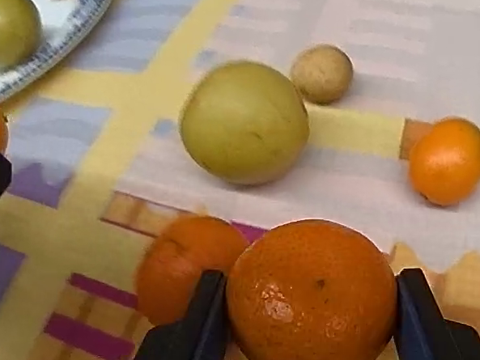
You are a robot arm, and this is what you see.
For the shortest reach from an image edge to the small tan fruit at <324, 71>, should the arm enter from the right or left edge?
Right
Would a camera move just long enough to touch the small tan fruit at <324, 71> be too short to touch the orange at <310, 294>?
No
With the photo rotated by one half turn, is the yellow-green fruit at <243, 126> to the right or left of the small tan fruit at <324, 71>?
Right
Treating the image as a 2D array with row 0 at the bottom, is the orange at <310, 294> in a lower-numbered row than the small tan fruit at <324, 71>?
Yes
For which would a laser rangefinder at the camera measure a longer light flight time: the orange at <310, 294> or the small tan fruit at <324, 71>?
The small tan fruit
